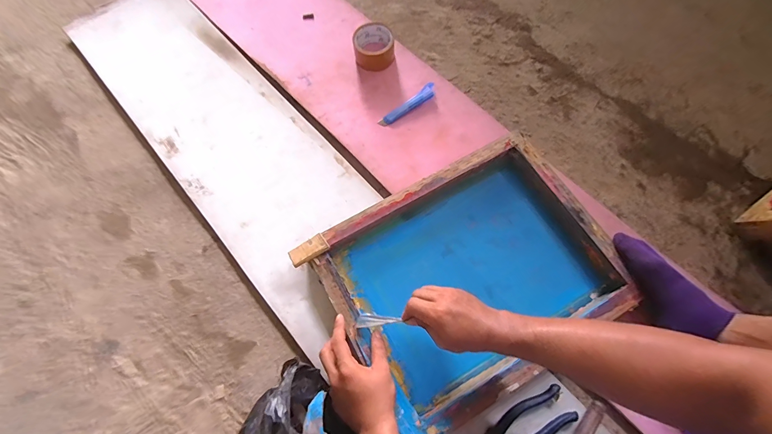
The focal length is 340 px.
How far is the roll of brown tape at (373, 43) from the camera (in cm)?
73.8
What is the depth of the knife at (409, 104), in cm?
71.1
